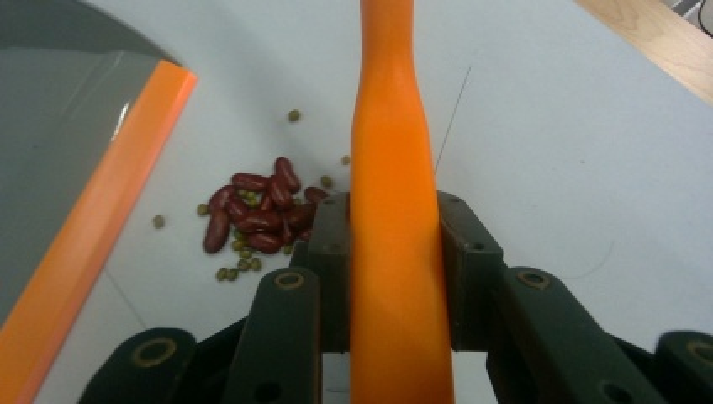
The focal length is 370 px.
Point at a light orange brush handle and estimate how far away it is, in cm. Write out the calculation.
Pixel: (396, 209)
Edges: (350, 202), (436, 202)
Size in pixels = 436 - 350 = 86 px
Real size ≈ 2.1 cm
Distance = focal length * real size / size in pixels = 370 * 2.1 / 86 = 9.0 cm
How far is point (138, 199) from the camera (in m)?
0.149
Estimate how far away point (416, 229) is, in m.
0.087
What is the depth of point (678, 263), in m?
0.174
